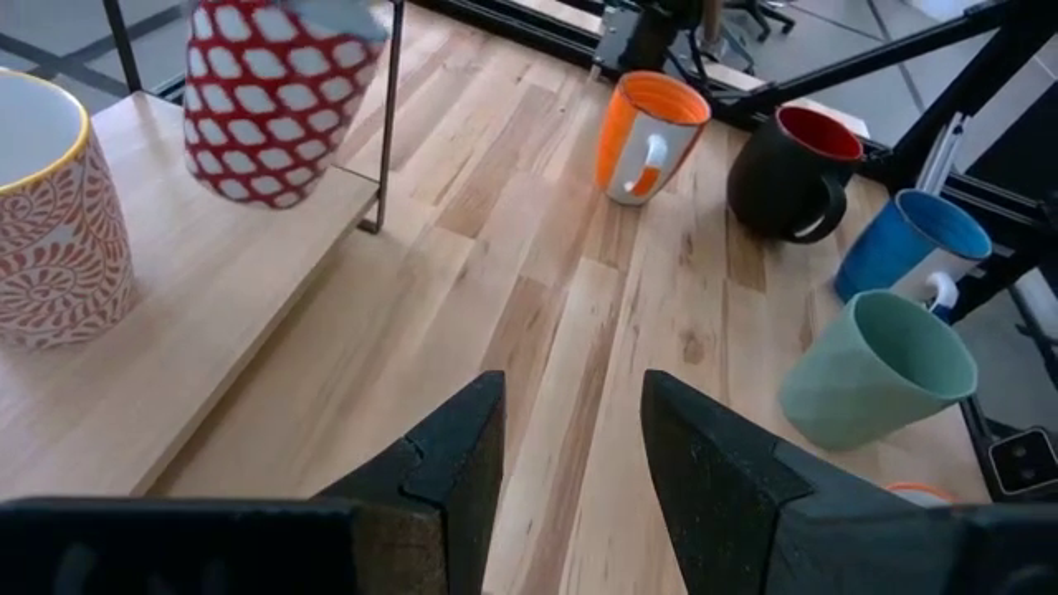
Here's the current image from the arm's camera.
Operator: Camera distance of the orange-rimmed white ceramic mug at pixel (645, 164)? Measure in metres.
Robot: 0.452 m.
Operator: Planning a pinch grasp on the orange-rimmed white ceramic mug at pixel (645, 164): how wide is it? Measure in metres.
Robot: 0.080 m, roughly.
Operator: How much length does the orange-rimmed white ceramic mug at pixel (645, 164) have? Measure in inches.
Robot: Estimated 4.8 in.
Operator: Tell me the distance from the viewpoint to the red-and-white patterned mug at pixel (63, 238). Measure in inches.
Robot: It's roughly 8.6 in from the lens.
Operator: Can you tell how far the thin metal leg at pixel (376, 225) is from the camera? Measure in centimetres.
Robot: 42.1 cm, roughly.
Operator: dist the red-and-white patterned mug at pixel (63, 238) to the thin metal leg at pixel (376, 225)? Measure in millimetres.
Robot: About 217 mm.
